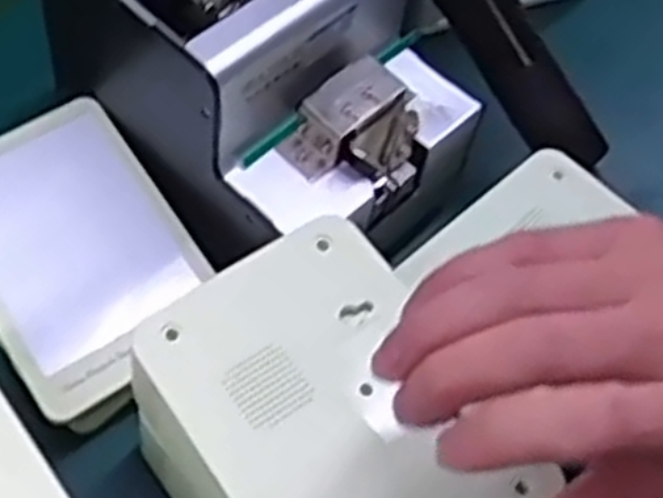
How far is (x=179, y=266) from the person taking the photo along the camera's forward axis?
1.566 ft

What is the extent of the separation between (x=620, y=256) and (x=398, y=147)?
18.4 cm

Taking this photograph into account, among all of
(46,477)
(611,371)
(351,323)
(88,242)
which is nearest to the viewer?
(611,371)

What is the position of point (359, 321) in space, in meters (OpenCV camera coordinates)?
(0.010, 0.027, 0.392)

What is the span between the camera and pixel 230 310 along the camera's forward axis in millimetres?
388

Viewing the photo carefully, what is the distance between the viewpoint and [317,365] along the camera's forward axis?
0.383 m

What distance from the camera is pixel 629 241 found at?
12.13 inches

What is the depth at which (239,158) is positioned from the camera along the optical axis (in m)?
0.454

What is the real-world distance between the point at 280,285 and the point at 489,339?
0.126m

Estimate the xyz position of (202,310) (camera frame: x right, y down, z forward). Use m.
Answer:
(-0.049, 0.023, 0.386)

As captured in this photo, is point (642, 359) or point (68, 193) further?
point (68, 193)

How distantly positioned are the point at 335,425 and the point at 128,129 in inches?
7.95

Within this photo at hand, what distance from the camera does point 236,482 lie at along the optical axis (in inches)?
13.91

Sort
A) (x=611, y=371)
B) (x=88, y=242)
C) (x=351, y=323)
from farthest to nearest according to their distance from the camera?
(x=88, y=242) > (x=351, y=323) > (x=611, y=371)

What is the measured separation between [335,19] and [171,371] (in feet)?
0.561

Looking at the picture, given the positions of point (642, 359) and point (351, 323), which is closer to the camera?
point (642, 359)

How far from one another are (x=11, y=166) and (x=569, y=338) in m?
0.297

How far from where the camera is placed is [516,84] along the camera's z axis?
0.515m

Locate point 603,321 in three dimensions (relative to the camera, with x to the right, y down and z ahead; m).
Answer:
(0.073, 0.019, 0.285)

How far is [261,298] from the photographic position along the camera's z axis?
39.1 cm

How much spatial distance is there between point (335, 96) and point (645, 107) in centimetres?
68.8

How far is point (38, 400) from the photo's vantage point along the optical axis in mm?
438

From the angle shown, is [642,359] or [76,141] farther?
[76,141]
